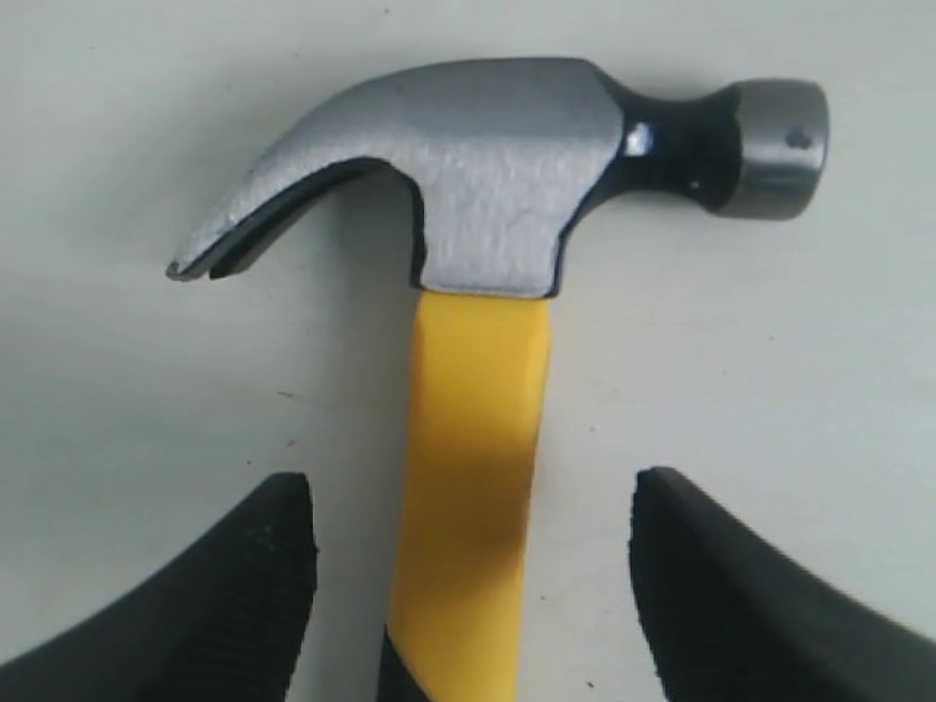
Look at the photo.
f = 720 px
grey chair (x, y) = Can't see any grey chair
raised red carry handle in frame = False
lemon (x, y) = Not in the image
yellow handle position in the image = (468,484)
